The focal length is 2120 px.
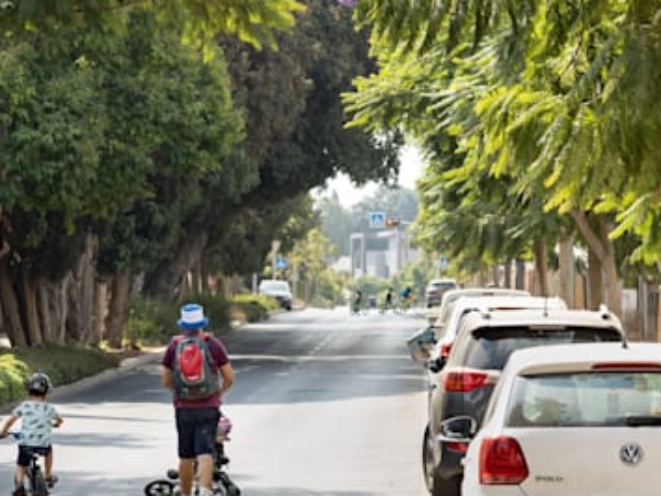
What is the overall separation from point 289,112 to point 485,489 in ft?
157

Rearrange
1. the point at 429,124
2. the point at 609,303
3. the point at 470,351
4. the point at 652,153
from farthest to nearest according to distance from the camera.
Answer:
1. the point at 609,303
2. the point at 429,124
3. the point at 470,351
4. the point at 652,153

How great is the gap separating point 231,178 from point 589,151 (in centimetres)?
4305

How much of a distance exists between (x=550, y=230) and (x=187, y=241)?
31.6 meters

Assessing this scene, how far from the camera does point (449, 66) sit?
2567cm

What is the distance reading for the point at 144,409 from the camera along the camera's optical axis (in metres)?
36.2

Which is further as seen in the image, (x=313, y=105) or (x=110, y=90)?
(x=313, y=105)

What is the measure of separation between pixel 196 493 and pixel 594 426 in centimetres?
761

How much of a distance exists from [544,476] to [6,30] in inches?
467

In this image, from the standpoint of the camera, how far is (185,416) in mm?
18033

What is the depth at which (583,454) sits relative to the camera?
36.9 ft

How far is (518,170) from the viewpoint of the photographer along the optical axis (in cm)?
1779

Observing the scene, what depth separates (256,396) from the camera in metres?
39.7

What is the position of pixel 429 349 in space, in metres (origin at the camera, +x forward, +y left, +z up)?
(25.43, -1.18, -1.22)

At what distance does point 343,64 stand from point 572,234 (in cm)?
2662

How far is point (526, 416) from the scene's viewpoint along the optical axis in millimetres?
11614

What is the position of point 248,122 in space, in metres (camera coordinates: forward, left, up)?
(58.22, 2.24, 3.44)

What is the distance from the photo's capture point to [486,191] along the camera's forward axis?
32.1m

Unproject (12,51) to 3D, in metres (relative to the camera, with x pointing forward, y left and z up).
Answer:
(42.56, 6.35, 3.92)

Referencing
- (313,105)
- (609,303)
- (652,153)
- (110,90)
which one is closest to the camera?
(652,153)

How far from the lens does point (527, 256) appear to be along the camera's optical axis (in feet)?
150

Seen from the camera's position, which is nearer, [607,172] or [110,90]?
[607,172]

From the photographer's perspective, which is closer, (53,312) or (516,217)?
(516,217)
